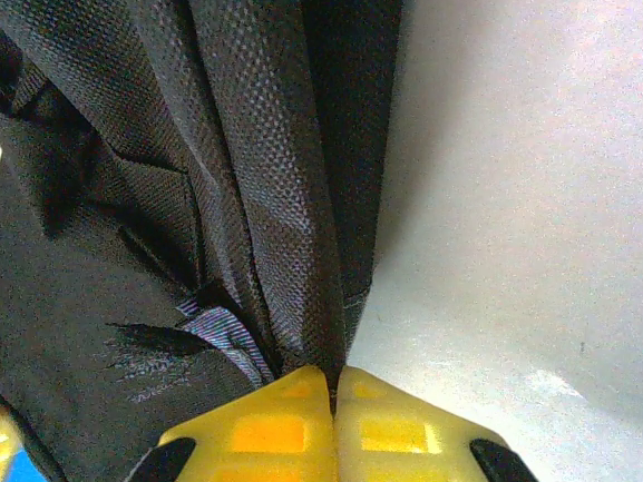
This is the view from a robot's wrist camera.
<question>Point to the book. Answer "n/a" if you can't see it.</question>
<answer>n/a</answer>
<question>I need the actual distance from the spot at (444, 302) to the spot at (173, 136), not the on-screen one.</question>
<answer>8.2cm</answer>
<question>What's the camera's distance to the spot at (38, 89)?</question>
<answer>13.9cm</answer>
